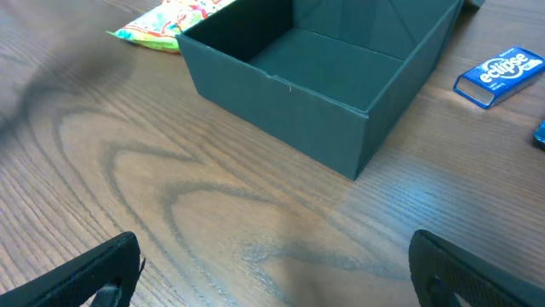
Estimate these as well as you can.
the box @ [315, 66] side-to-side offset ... 2 inches to the right.
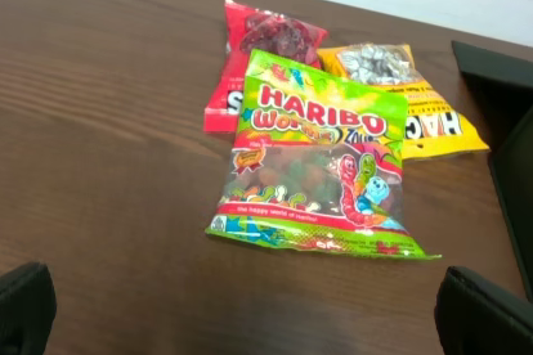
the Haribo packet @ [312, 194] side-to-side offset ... 2 inches to the right.
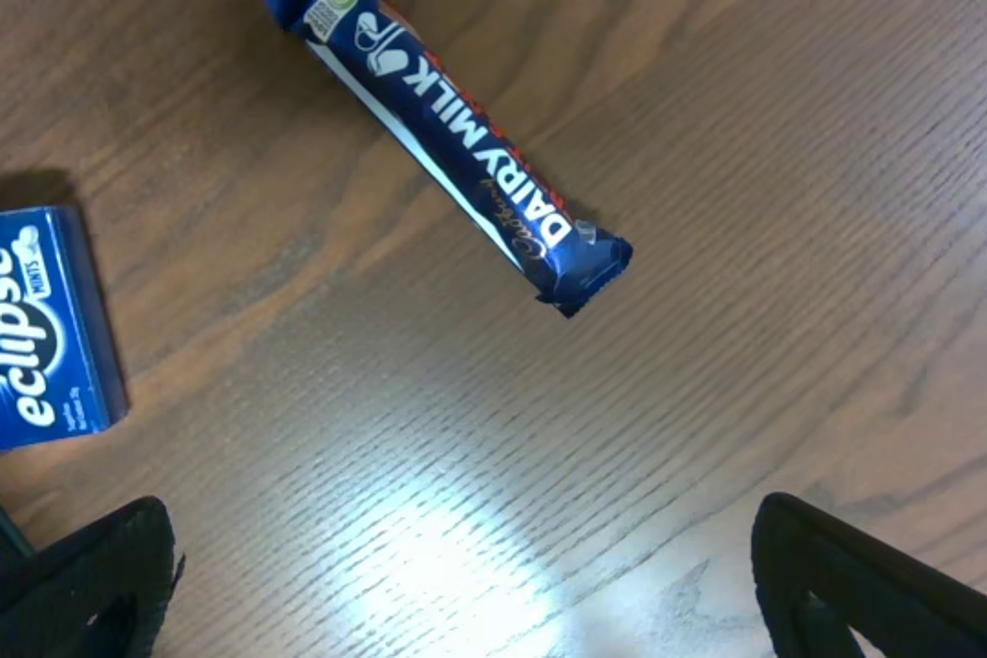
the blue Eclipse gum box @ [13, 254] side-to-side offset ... 6 inches to the left.
